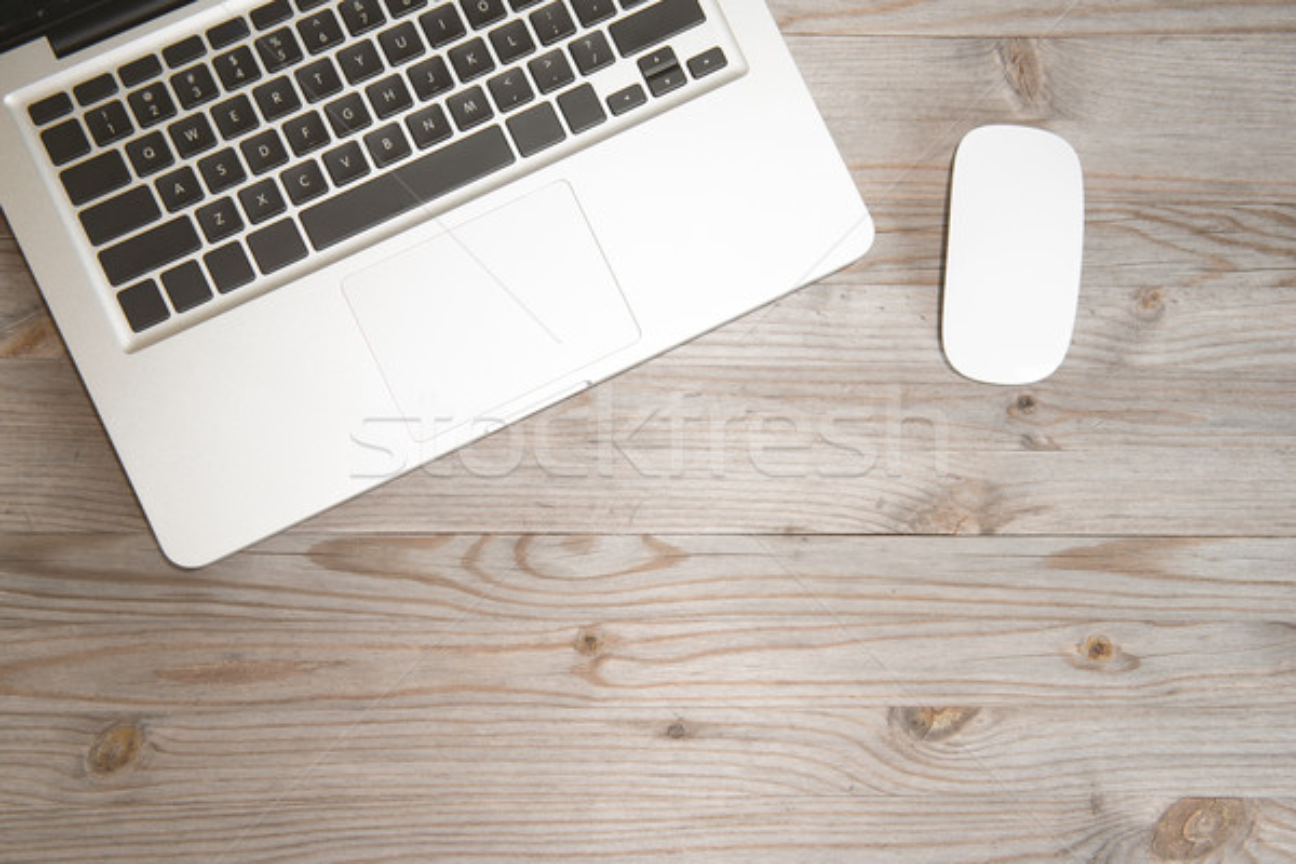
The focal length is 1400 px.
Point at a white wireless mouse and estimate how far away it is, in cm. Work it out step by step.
Location: (1014, 255)
Edge pixels: (1003, 383), (1020, 126)
Apparent size = √((1020 − 1003)² + (383 − 126)²) = 258 px
Physical size ≈ 11.5 cm
Depth = focal length × physical size ÷ apparent size = 1400 × 11.5 ÷ 258 = 62.4 cm
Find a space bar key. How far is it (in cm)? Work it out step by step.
Location: (407, 189)
Edge pixels: (307, 232), (506, 143)
Apparent size = √((506 − 307)² + (232 − 143)²) = 218 px
Physical size ≈ 9.1 cm
Depth = focal length × physical size ÷ apparent size = 1400 × 9.1 ÷ 218 = 58.4 cm
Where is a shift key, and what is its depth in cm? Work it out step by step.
Location: (150, 251)
Edge pixels: (104, 271), (197, 232)
Apparent size = √((197 − 104)² + (271 − 232)²) = 101 px
Physical size ≈ 4.1 cm
Depth = focal length × physical size ÷ apparent size = 1400 × 4.1 ÷ 101 = 56.8 cm
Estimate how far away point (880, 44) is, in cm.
65.4
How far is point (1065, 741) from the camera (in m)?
0.624
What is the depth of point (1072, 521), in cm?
63.4
